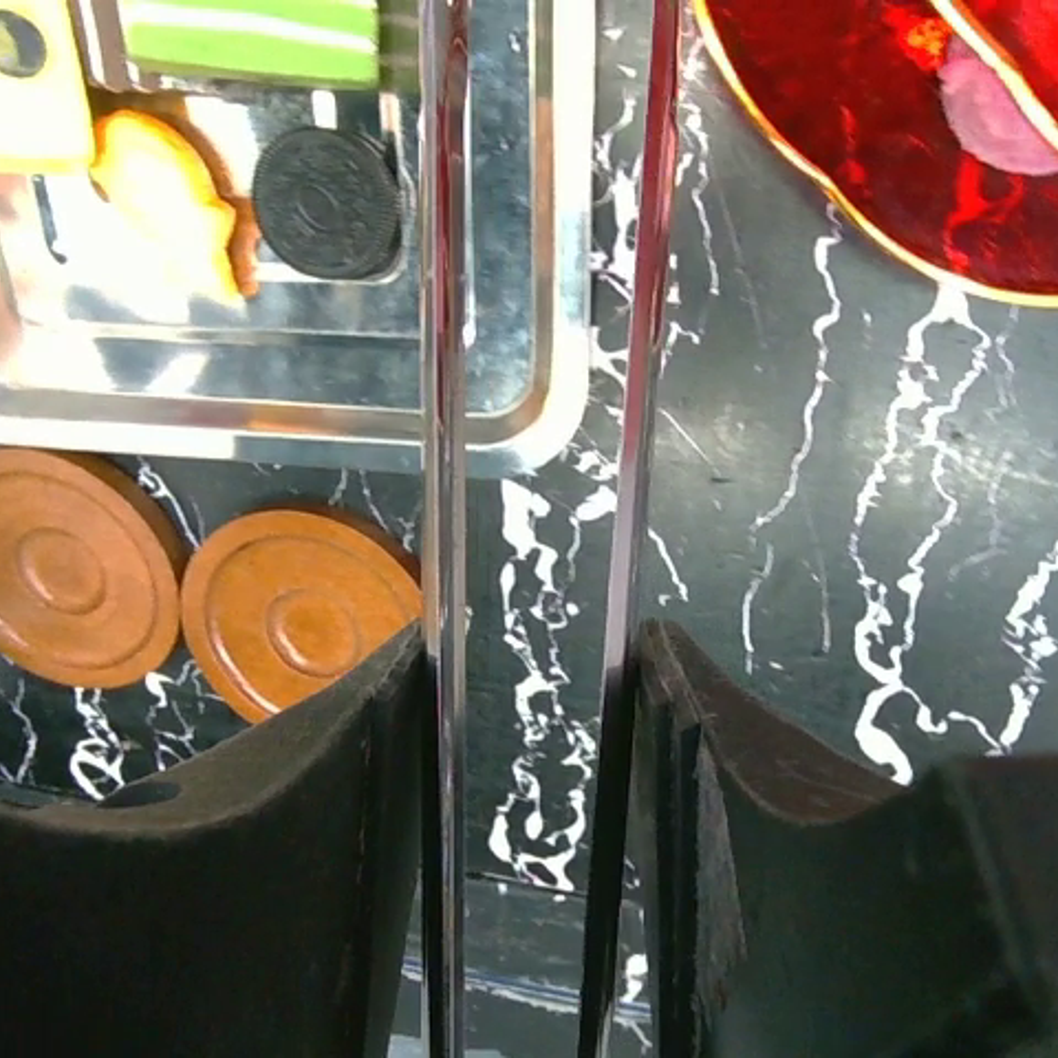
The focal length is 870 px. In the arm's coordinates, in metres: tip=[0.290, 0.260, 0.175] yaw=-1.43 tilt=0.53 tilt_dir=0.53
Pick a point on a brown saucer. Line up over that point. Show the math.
Brown saucer: at (56, 556)
Where the gripper would land: (649, 407)
Gap right in the image ≈ -0.239 m
Gap up in the image ≈ -0.072 m
Image right, in the arm's axes = (cos(yaw), sin(yaw)) = (cos(-1.43), sin(-1.43)) = (0.140, -0.990)
Image up, in the arm's axes = (-sin(yaw), cos(yaw)) = (0.990, 0.140)
Move = gap right * image right + gap up * image up = -0.239 * (0.140, -0.990) + (-0.072) * (0.990, 0.140) = (-0.105, 0.227) m
Goal = tip + move = (0.290, 0.260) + (-0.105, 0.227) = (0.185, 0.487) m
Distance to move = sqrt((-0.105)^2 + 0.227^2) = 0.250 m
Lined up before the move (within 0.02 m)? 0.250 >= 0.02, so no
